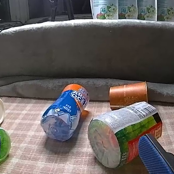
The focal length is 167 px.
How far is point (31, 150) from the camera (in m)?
0.286
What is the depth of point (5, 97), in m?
0.482
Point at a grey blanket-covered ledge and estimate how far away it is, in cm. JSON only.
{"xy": [72, 51], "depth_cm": 43.6}
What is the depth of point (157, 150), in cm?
8.3
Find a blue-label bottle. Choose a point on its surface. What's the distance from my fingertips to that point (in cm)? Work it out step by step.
Where the fingertips would meet: pixel (69, 132), depth ≈ 12.9 cm
Blue-label bottle: pixel (66, 116), depth ≈ 28.5 cm
Forward = object depth - fingertip depth = 28.5 - 12.9 = 15.6 cm
Right of the fingertips ≈ -0.4 cm
Down from the fingertips ≈ 1.4 cm
Distance = sqrt(forward^2 + right^2 + down^2) = sqrt(15.6^2 + (-0.4)^2 + 1.4^2) = 15.7 cm
